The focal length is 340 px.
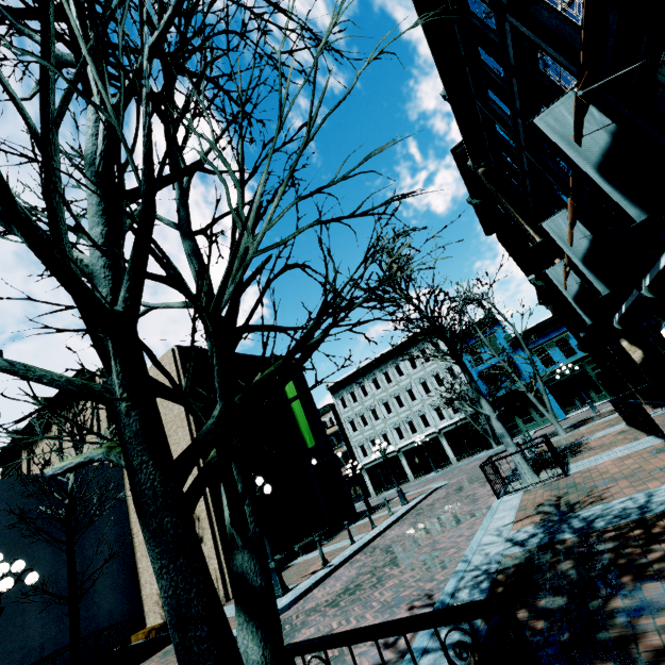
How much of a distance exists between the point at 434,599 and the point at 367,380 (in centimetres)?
3477

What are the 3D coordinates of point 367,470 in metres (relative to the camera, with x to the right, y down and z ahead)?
(3.93, 15.75, 38.85)

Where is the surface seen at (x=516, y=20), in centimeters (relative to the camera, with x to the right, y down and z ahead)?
(387, -657, 717)

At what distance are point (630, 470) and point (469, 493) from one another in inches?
311

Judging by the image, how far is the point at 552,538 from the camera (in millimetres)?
5742

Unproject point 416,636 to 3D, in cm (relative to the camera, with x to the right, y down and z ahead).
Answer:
(119, 434, 488)

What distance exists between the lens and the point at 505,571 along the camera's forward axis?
17.6ft

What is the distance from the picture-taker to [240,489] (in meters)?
2.34

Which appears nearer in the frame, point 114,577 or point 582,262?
point 582,262

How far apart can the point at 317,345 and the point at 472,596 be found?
470 centimetres

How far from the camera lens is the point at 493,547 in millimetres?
6565

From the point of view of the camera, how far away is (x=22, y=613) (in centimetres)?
1338

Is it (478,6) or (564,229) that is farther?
(564,229)

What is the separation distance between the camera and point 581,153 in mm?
6245

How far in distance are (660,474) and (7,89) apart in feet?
32.8

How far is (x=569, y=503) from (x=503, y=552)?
2291 millimetres

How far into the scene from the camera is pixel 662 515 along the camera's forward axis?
496 centimetres

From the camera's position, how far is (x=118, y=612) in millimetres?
15597

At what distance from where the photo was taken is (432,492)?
19.9 m

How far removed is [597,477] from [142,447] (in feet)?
33.5

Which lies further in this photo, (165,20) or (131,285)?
(165,20)

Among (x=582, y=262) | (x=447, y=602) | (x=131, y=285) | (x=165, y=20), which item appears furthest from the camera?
(x=582, y=262)

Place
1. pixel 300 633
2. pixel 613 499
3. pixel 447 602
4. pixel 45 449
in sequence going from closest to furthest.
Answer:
pixel 447 602, pixel 613 499, pixel 300 633, pixel 45 449
